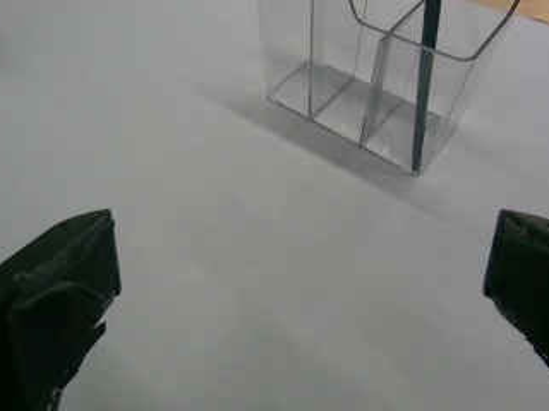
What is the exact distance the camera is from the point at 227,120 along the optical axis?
0.274m

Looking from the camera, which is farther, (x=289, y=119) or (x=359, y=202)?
(x=289, y=119)

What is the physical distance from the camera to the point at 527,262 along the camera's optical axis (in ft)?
0.250

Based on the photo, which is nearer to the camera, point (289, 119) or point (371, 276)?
point (371, 276)

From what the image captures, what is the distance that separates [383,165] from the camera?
244 millimetres

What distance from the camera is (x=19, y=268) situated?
62mm

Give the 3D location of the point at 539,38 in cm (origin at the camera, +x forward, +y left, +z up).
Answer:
(30.1, -21.2, 13.4)

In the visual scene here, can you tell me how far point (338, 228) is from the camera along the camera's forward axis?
221 millimetres

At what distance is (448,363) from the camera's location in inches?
7.07

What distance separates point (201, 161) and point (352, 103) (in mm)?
106

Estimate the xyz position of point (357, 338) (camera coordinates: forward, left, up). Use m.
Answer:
(0.188, -0.042, -0.067)

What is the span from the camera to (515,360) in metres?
0.179

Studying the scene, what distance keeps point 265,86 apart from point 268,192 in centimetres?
10.0

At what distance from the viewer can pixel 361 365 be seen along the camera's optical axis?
18.1 centimetres

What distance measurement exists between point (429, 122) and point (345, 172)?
0.061 m

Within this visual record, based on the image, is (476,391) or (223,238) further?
(223,238)

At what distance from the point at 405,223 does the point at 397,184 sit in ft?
0.093
